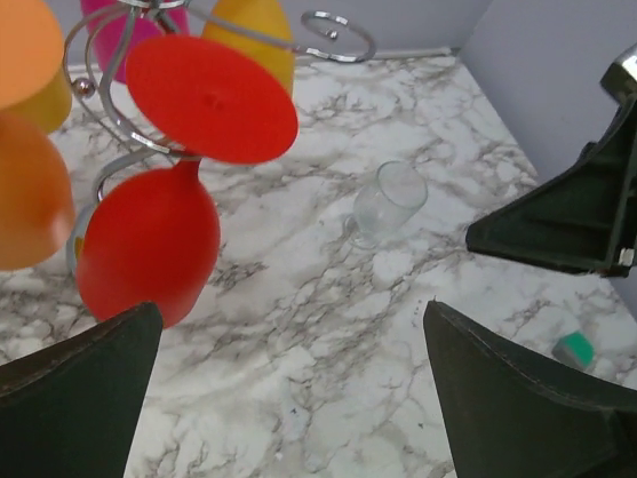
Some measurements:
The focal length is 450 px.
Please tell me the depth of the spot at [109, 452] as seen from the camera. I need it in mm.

109 mm

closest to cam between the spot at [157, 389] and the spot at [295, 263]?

The spot at [157, 389]

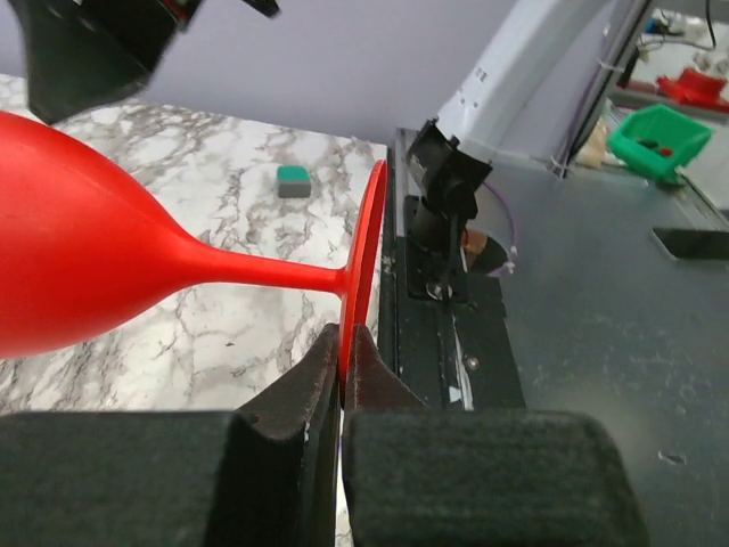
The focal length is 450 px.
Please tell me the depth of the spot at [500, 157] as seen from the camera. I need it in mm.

783 mm

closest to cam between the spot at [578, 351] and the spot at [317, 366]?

The spot at [317, 366]

